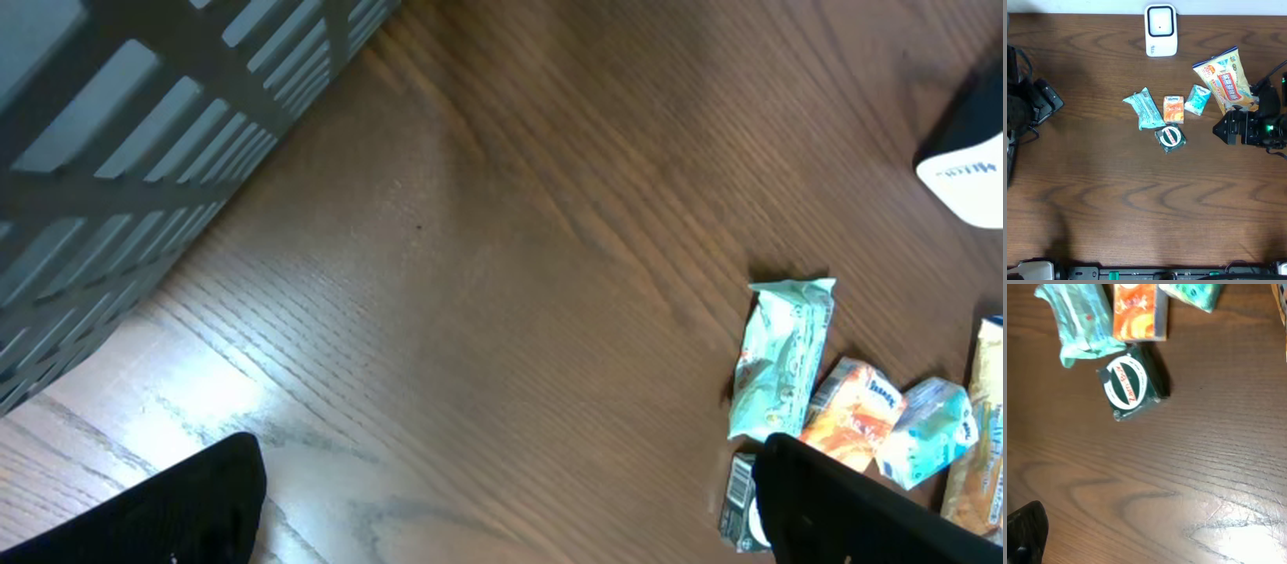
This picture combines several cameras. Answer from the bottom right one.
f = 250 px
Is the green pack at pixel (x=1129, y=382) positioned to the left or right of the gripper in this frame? Left.
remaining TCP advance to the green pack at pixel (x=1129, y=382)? ~18.7 centimeters.
